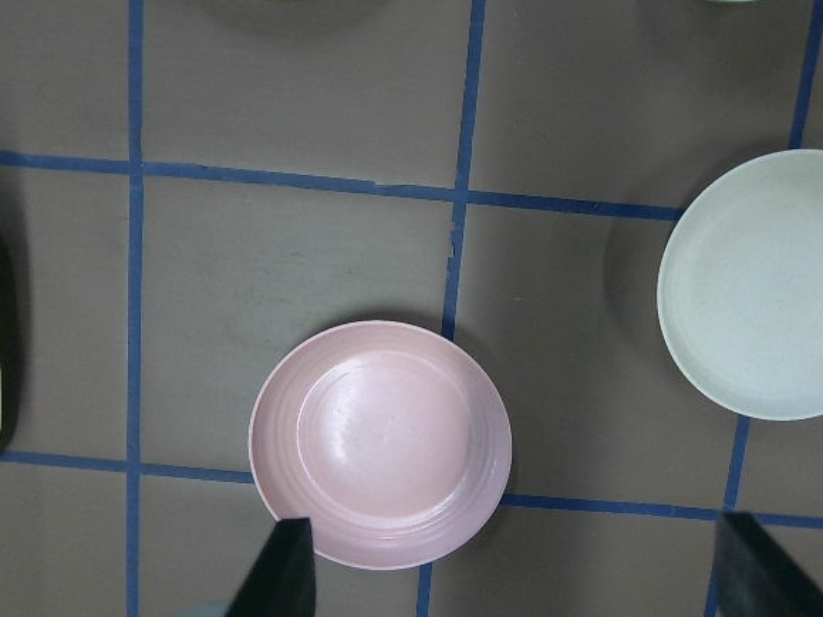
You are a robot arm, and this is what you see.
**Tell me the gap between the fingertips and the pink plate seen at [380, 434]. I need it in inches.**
14.8 inches from the fingertips.

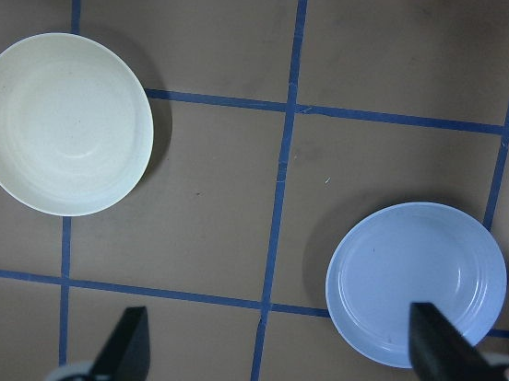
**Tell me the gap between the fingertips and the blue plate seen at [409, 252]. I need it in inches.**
15.1 inches from the fingertips.

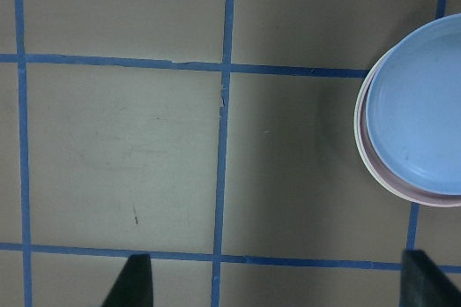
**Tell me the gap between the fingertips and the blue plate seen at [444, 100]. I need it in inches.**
15.6 inches from the fingertips.

